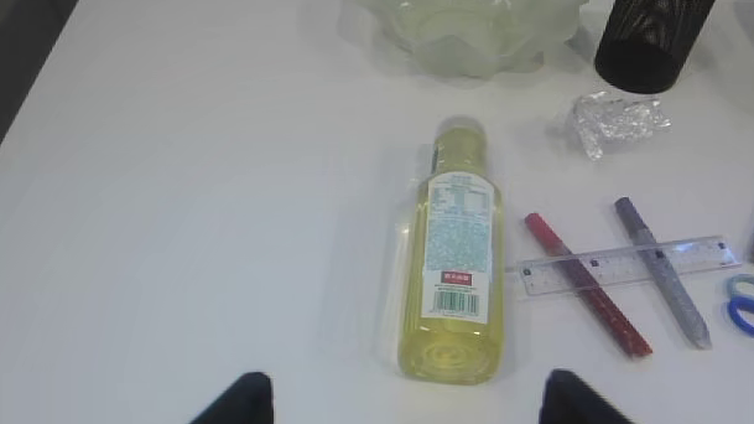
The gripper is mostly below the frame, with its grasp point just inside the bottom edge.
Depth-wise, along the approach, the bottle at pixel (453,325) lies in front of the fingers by 20.3 centimetres.
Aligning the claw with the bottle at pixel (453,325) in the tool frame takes 2.9 centimetres to the right and 8.8 centimetres down.
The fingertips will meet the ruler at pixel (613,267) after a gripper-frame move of 15.0 centimetres to the right, 9.3 centimetres down and 30.2 centimetres forward.
